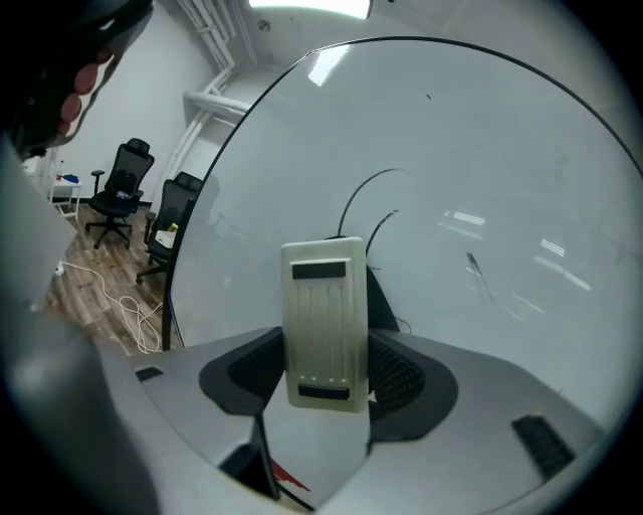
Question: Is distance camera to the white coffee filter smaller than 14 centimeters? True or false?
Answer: There isn't a white coffee filter in this view.

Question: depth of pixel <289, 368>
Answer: Depth: 8.0 centimeters.

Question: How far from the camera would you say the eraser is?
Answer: Looks like 8.2 centimeters.

